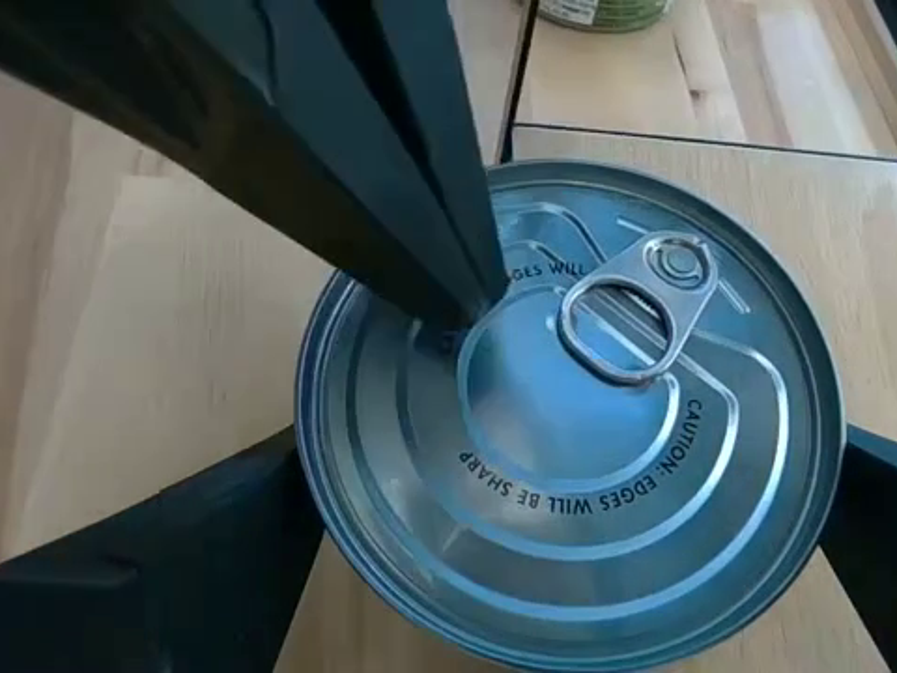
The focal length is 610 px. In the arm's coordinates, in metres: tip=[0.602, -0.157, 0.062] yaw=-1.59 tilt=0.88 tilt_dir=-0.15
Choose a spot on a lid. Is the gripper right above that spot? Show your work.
Lid: at (550, 415)
Going straight down, the gripper lands at: (570, 440)
Offset right in the picture ~ -0.007 m
Offset up in the picture ~ -0.002 m
Picture right, in the arm's axes = (cos(yaw), sin(yaw)) = (cos(-1.59), sin(-1.59)) = (-0.019, -1.000)
Picture up, in the arm's axes = (-sin(yaw), cos(yaw)) = (1.000, -0.019)
Move = offset right * picture right + offset up * picture up = -0.007 * (-0.019, -1.000) + (-0.002) * (1.000, -0.019) = (-0.002, 0.007) m
Goal = tip + move = (0.602, -0.157) + (-0.002, 0.007) = (0.600, -0.150) m
Length of the move = sqrt((-0.002)**2 + 0.007**2) = 0.007 m
Lined up (within 0.02 m)? 0.007 < 0.02, so yes
